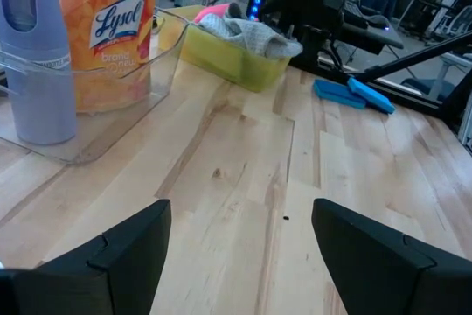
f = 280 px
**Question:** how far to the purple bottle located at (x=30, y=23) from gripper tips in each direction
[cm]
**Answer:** 16.0 centimetres left, then 8.1 centimetres up, then 14.8 centimetres forward

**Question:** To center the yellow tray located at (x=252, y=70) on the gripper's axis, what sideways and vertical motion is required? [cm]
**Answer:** 4.8 centimetres right, then 3.3 centimetres up

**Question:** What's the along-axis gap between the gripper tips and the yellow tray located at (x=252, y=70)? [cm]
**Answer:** 43.1 centimetres

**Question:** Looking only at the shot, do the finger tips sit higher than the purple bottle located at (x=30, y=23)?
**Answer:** no

